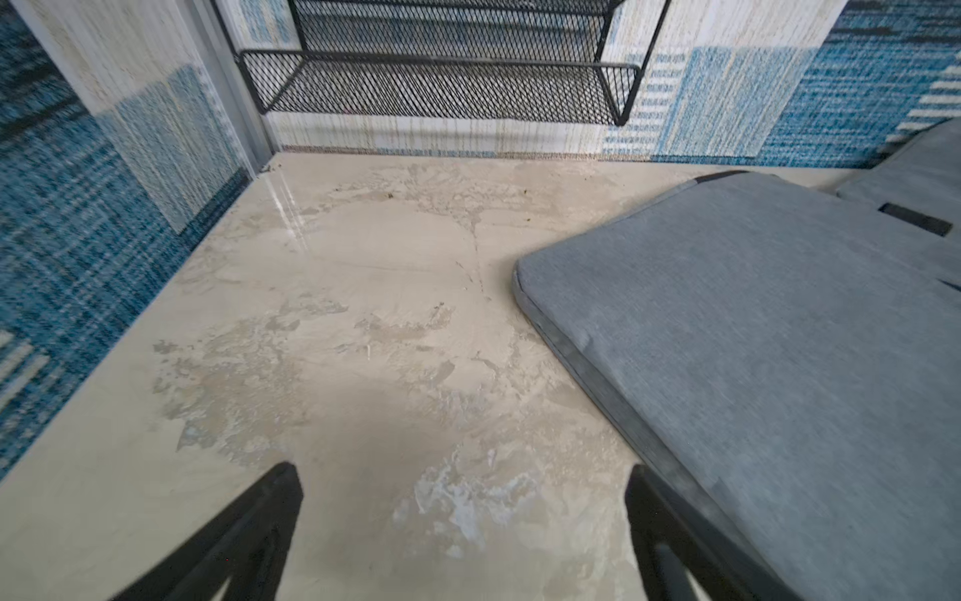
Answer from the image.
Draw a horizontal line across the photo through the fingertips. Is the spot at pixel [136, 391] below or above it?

above

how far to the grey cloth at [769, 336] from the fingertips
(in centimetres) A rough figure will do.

approx. 21 cm

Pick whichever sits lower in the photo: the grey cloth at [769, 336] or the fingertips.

the fingertips

